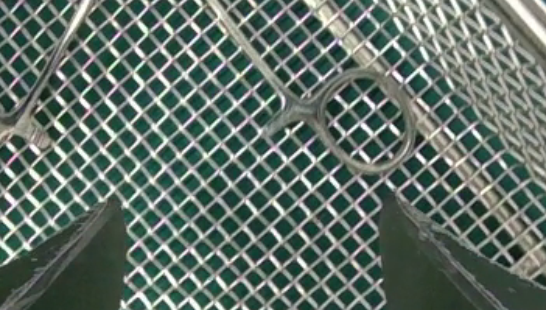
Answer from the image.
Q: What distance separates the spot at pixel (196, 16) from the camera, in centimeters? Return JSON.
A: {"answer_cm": 18.5}
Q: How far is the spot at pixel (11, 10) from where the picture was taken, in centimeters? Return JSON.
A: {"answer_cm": 18.6}
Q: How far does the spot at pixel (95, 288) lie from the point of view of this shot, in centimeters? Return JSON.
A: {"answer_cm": 12.0}
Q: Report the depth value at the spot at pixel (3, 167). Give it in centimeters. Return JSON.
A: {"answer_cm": 18.9}
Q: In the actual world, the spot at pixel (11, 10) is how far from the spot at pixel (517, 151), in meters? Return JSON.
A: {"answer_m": 0.143}
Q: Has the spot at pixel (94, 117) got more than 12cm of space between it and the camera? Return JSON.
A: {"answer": true}
